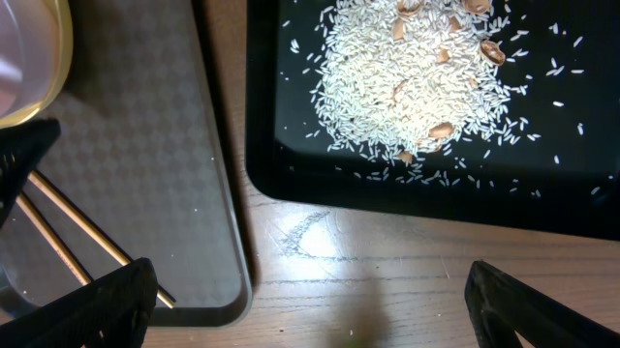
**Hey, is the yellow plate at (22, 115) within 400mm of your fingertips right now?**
yes

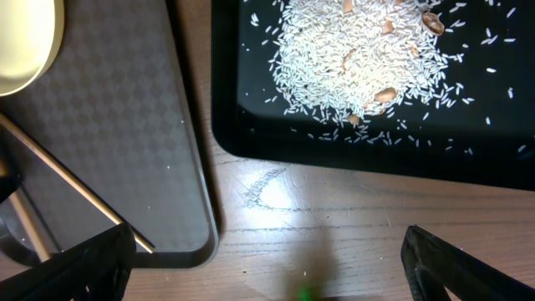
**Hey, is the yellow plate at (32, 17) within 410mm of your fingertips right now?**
yes

